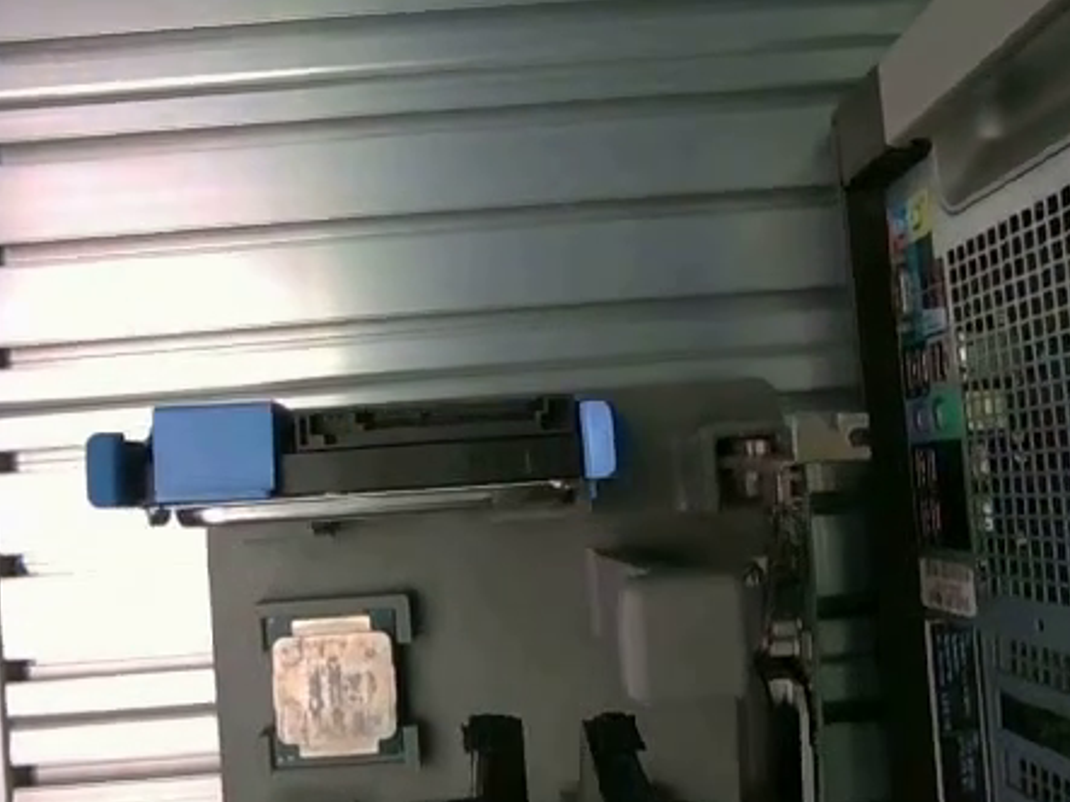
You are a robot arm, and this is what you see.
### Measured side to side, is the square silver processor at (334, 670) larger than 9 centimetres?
no

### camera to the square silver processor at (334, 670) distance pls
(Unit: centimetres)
approximately 34 centimetres

